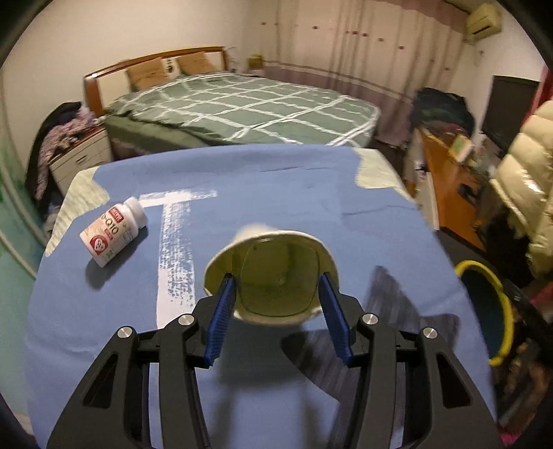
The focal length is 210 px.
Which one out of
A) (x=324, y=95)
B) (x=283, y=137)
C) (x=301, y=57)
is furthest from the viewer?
(x=301, y=57)

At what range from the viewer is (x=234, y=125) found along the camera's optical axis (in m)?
0.912

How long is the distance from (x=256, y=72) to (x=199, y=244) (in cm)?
355.4

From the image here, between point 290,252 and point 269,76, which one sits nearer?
point 290,252

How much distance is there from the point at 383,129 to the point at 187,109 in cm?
245.2

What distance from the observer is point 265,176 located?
1.017 feet

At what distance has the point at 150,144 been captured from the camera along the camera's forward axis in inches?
40.81

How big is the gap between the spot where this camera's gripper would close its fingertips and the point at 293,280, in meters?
0.012

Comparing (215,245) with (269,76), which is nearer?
(215,245)

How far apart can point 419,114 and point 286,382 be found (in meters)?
2.511

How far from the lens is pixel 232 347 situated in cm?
15.6

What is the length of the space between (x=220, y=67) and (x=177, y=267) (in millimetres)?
3071

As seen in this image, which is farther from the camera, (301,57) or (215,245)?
(301,57)

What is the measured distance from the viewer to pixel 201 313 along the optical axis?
78 mm

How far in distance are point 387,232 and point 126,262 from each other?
32.9cm

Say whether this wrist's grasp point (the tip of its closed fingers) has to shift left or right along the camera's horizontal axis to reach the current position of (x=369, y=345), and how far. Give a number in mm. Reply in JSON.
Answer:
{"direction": "right", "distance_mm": 33}

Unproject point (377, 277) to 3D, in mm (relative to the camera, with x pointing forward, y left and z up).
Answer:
(212, -115, -56)

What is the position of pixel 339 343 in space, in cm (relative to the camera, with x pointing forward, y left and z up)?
(7.1, -2.5, -4.5)

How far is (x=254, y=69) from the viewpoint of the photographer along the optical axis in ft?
8.930

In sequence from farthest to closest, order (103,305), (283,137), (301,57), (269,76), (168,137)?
1. (269,76)
2. (301,57)
3. (168,137)
4. (283,137)
5. (103,305)

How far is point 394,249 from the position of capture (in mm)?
242

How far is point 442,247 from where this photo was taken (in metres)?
0.255

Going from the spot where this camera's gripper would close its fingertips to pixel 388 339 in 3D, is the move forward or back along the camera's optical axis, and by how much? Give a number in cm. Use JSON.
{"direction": "back", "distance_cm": 7.2}

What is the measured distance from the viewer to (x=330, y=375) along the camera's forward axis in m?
0.143

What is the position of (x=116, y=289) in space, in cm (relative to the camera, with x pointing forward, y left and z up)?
(17.3, 16.7, -6.6)

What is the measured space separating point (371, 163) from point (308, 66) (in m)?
2.982

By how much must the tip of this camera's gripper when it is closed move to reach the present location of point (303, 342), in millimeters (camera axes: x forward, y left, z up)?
(34, -26, -65)
